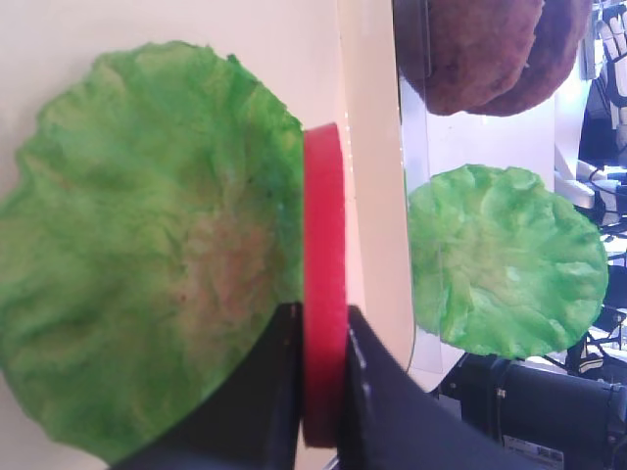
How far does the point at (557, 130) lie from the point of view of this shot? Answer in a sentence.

It's about 88.7 centimeters away.

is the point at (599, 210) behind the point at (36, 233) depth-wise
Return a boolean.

true

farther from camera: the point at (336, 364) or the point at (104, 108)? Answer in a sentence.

The point at (104, 108) is deeper.

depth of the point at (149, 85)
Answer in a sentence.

It's about 12.8 centimeters away.

